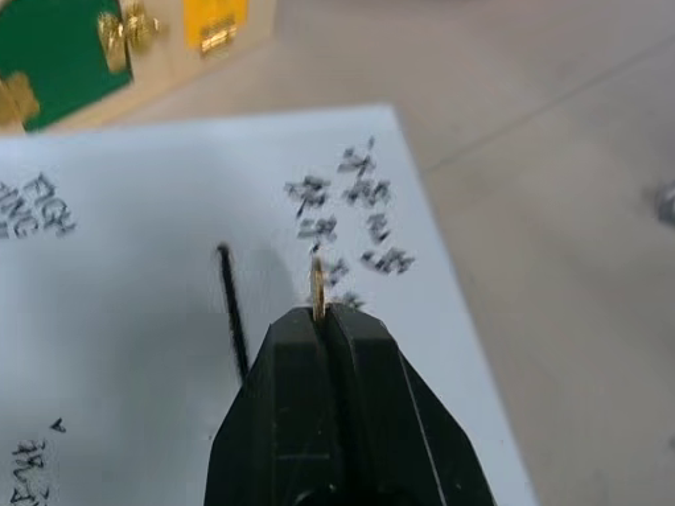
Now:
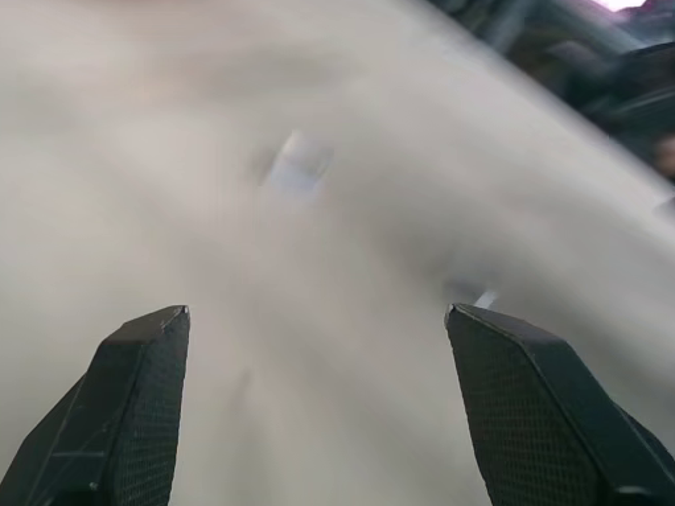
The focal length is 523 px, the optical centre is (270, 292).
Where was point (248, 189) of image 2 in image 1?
[657, 232]
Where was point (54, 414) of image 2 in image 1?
on the gripper
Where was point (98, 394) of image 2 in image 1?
on the gripper
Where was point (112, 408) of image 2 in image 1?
on the gripper
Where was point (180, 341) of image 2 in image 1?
on the gripper
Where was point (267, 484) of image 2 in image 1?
out of view
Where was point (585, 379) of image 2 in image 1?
on the gripper
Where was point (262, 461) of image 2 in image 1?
out of view
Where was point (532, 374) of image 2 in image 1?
on the gripper
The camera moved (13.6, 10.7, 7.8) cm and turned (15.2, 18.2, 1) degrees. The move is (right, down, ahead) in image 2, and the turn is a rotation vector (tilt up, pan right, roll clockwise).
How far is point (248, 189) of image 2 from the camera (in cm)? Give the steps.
Match in image 1: (657, 232)
Lens distortion: too large to triangulate
Depth by eye ≈ 28.3 cm
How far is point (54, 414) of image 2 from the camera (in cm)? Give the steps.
Match in image 1: it moves with the camera, so can't triangulate
Depth by eye ≈ 6.6 cm
